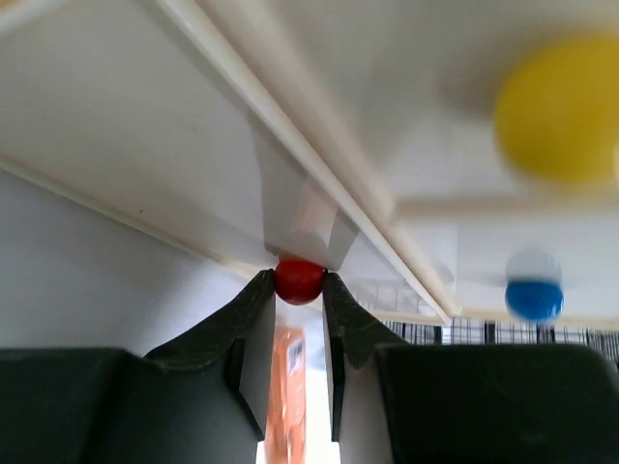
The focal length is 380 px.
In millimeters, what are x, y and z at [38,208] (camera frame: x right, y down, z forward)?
(-73, -8, 100)

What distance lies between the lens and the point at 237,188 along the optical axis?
89 mm

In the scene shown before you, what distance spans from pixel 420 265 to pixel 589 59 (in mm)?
94

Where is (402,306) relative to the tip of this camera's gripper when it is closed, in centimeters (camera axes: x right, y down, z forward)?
(5.2, 1.9, 4.2)

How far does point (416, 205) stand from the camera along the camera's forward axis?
87mm

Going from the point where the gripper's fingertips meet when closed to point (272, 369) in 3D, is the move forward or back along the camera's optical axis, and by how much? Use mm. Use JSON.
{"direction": "forward", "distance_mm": 36}

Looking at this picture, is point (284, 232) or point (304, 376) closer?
point (284, 232)

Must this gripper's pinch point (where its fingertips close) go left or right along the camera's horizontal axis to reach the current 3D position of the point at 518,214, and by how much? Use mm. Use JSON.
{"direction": "right", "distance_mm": 52}

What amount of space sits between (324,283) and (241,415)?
0.207 feet

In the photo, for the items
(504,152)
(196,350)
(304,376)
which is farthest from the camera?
(304,376)

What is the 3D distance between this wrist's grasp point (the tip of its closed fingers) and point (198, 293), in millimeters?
40

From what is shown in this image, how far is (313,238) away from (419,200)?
0.039m

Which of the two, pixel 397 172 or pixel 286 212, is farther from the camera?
pixel 286 212

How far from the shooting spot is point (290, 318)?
0.209m

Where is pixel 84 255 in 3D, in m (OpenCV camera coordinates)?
(-0.067, 0.005, 0.111)

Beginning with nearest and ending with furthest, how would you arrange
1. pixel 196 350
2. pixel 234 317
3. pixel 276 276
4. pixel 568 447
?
1. pixel 568 447
2. pixel 196 350
3. pixel 234 317
4. pixel 276 276

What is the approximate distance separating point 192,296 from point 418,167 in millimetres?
108

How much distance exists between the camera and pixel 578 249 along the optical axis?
10.0cm

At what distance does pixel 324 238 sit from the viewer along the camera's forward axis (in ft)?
0.372

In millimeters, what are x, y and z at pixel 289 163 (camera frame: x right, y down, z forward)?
(-4, -15, 75)

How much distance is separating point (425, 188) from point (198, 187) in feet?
0.173

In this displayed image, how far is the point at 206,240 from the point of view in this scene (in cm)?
13.1

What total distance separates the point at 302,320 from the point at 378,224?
0.135 m

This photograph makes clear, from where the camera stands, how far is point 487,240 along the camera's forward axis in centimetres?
10.2

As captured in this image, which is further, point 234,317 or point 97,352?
point 234,317

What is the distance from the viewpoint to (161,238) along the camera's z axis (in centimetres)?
13.0

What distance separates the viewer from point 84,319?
11.0 centimetres
